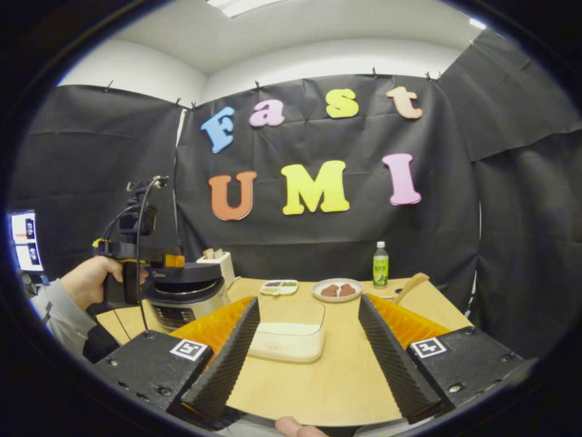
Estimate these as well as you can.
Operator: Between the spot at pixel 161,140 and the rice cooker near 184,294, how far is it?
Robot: 51.5 in
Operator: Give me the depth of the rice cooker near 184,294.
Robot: 18.6 in
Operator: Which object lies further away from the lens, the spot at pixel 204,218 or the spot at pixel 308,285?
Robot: the spot at pixel 204,218
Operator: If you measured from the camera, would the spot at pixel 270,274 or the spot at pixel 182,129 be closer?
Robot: the spot at pixel 270,274
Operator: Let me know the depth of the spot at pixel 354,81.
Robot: 40.2 in
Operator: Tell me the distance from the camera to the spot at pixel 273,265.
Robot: 44.8 in
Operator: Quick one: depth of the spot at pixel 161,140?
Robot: 45.9 in
